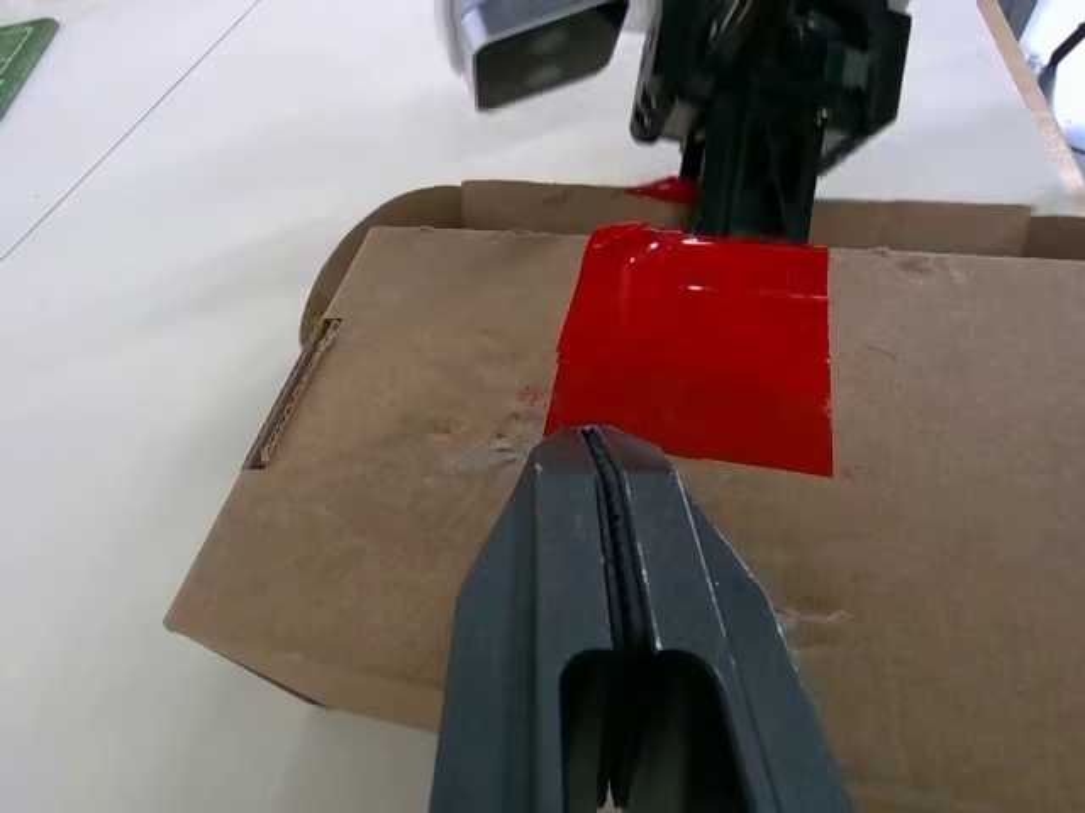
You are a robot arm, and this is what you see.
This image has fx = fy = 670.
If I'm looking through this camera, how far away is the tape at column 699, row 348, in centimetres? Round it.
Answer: 12
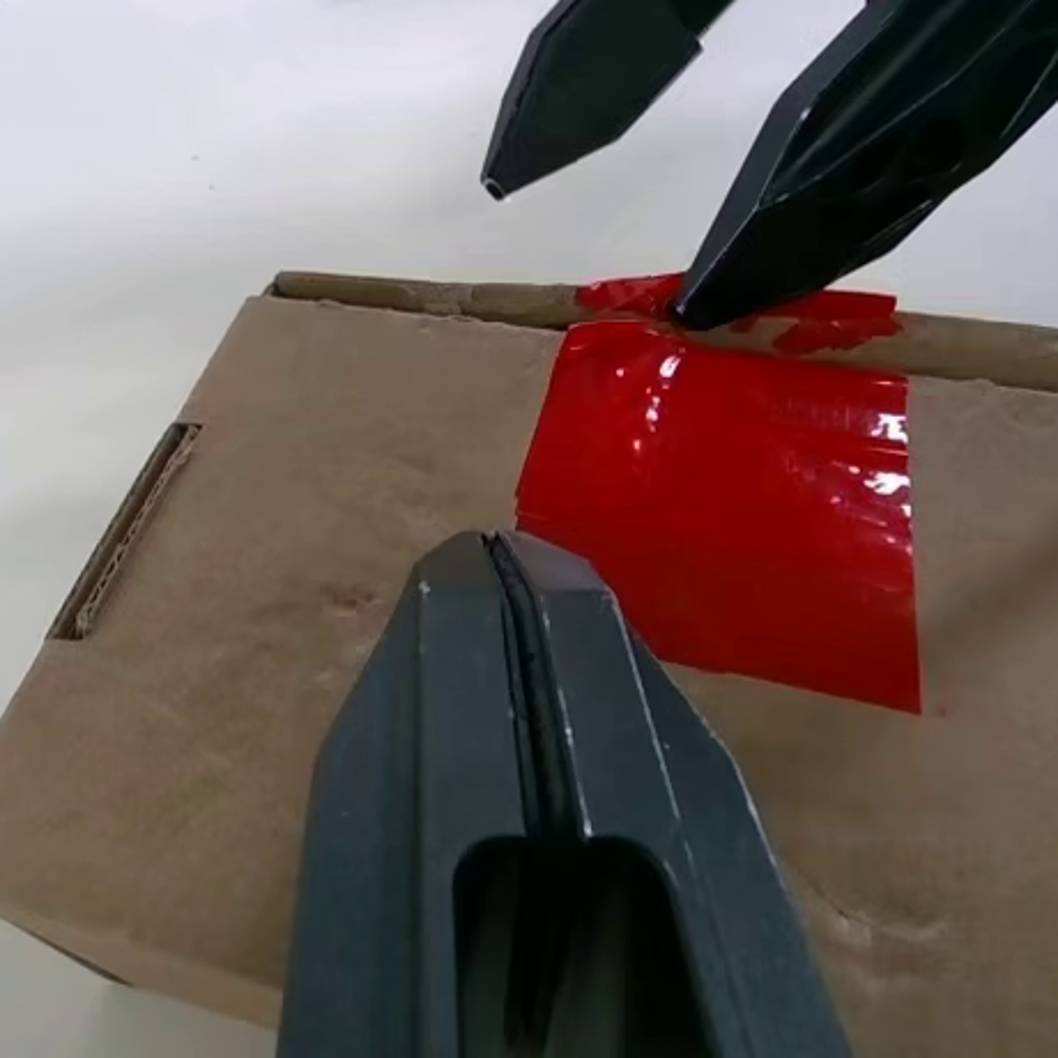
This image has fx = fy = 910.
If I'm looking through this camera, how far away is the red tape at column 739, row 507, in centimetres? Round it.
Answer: 11
